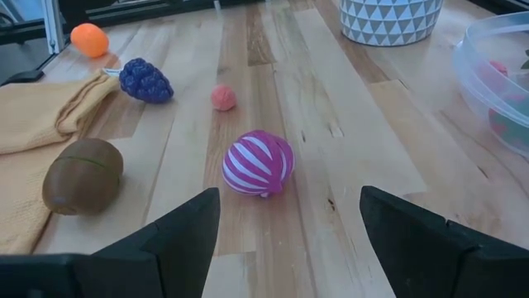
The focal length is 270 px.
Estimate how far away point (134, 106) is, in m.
0.338
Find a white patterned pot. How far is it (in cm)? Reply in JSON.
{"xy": [388, 18], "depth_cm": 32.6}
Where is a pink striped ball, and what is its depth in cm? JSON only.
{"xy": [258, 162], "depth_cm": 18.4}
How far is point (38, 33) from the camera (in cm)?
59.3
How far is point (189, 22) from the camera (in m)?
0.532
